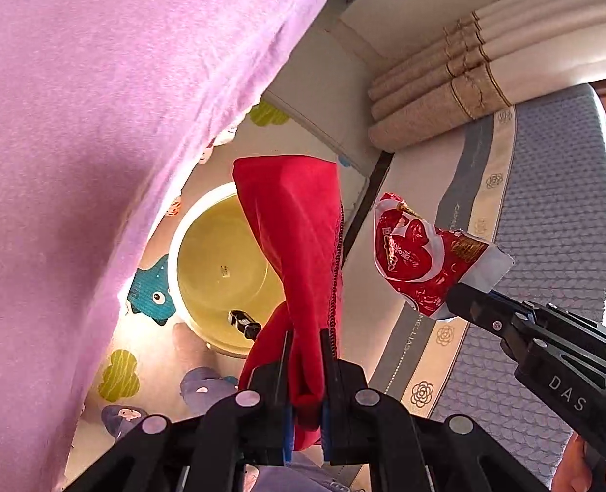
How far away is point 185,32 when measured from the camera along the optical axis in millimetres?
189

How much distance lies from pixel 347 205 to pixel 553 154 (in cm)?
59.8

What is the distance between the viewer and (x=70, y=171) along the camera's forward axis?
0.159 metres

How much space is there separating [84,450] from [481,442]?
0.891 metres

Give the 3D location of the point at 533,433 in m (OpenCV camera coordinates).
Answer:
(0.259, 0.204, 0.213)

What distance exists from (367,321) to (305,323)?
52.1cm

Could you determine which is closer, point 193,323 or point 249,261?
point 193,323

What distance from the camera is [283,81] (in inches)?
31.78

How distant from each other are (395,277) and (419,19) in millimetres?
893

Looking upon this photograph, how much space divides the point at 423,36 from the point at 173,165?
34.03 inches

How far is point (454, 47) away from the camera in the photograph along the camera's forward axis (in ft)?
1.794

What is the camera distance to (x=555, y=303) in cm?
27.8

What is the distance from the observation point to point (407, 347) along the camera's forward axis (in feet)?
1.473

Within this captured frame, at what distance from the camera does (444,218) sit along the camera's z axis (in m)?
0.530

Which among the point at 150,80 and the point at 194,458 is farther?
the point at 150,80

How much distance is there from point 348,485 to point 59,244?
493 millimetres

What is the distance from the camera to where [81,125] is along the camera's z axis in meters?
0.157

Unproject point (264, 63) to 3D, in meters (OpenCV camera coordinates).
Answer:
(-0.049, -0.235, 0.334)

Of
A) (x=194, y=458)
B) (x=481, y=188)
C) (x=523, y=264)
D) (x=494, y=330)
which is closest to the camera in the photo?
(x=194, y=458)

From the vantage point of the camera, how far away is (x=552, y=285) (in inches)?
11.58

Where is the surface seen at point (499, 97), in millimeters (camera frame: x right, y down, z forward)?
(413, -326, 488)

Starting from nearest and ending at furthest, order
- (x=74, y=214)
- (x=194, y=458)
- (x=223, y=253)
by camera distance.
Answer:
(x=194, y=458) < (x=74, y=214) < (x=223, y=253)

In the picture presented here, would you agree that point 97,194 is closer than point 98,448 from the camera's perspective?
Yes
